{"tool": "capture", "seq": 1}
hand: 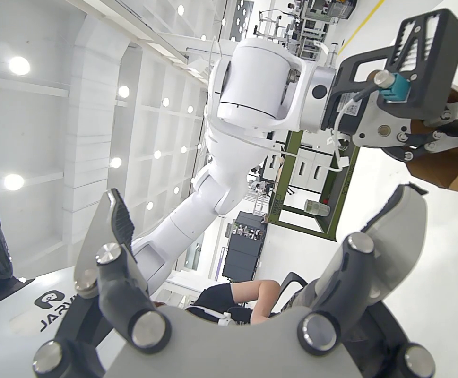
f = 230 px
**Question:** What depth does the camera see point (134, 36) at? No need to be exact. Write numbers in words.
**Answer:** three hundred ninety-five centimetres

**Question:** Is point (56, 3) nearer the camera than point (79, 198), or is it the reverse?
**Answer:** point (56, 3)

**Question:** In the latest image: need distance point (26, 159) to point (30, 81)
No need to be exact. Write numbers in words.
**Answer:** one hundred seventeen centimetres

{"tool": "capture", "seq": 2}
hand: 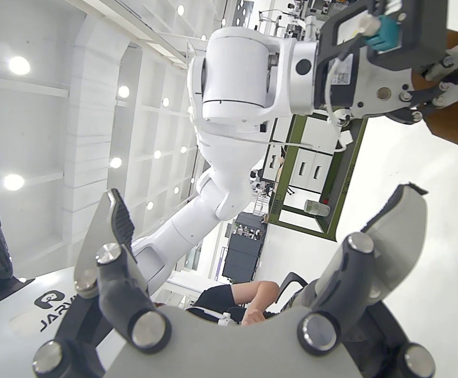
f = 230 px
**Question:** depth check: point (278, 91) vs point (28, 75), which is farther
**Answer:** point (28, 75)

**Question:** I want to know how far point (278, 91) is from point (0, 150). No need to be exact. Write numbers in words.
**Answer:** four hundred thirty-six centimetres

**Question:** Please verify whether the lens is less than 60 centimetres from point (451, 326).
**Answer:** yes

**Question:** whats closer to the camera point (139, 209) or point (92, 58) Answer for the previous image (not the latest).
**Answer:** point (92, 58)

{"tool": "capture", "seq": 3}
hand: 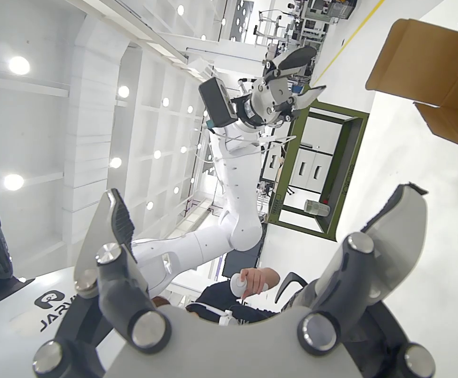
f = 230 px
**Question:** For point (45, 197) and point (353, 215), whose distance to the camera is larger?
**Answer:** point (45, 197)

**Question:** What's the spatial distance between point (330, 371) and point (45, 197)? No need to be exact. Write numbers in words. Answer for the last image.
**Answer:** four hundred ninety-four centimetres

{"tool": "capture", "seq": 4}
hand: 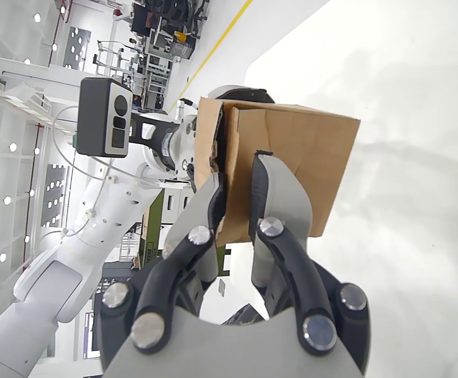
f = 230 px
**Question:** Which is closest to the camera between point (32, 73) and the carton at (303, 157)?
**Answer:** the carton at (303, 157)

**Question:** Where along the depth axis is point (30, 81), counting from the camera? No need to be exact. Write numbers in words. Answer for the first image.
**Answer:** three hundred nineteen centimetres

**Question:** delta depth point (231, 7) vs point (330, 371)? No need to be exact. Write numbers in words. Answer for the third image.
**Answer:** five hundred eighty-one centimetres

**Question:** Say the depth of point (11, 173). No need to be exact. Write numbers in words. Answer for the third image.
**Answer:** three hundred thirty-three centimetres

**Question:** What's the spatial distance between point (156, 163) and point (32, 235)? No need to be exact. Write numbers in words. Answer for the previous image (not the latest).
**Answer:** two hundred seventy-two centimetres

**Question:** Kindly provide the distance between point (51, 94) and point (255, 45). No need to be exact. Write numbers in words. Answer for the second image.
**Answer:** four hundred thirty-six centimetres

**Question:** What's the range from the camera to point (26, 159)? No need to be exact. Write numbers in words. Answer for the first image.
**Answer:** three hundred forty-nine centimetres

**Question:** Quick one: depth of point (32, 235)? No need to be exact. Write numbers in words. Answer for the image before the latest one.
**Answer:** three hundred eighty-six centimetres

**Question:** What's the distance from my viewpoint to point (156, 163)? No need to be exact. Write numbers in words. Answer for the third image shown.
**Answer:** five hundred sixty-eight centimetres

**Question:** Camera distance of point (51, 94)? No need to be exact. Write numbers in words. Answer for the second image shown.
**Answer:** three hundred thirty-eight centimetres

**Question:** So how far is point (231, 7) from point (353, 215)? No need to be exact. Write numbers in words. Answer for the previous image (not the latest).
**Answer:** seven hundred thirty-three centimetres

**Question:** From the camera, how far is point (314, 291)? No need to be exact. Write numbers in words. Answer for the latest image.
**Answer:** six centimetres

